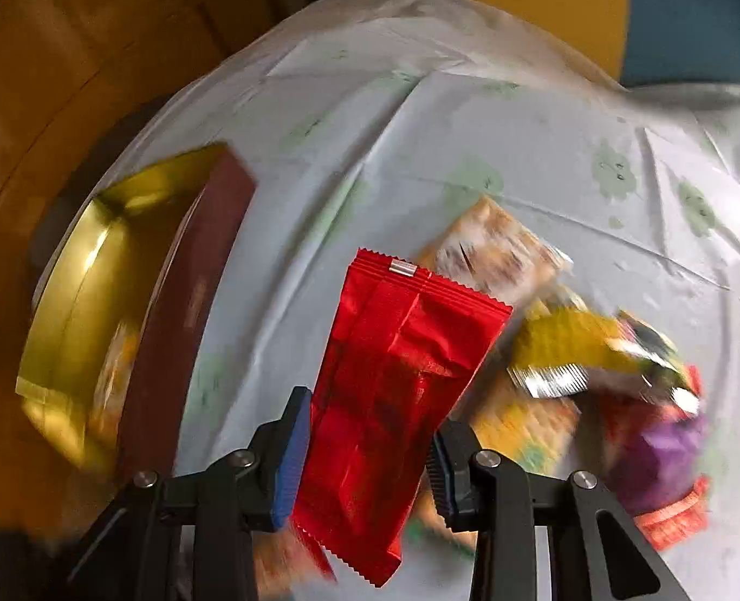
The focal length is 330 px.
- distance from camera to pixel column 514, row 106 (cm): 26
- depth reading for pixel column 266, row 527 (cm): 6
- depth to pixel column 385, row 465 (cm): 10
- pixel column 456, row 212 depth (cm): 23
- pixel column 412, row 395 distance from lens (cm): 10
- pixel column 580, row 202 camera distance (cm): 21
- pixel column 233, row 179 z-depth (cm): 26
